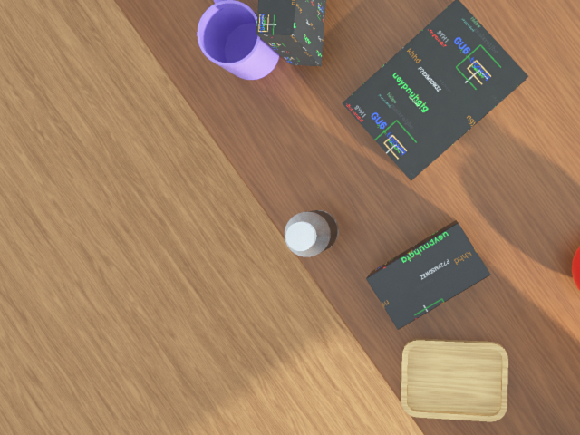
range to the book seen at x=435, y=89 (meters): 0.838
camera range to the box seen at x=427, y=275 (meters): 0.798
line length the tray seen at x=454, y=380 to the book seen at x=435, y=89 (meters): 0.338
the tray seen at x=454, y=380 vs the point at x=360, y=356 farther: point at x=360, y=356
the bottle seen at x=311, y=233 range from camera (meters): 0.769
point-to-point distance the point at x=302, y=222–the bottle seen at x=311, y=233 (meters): 0.015
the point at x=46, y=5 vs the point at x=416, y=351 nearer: point at x=416, y=351
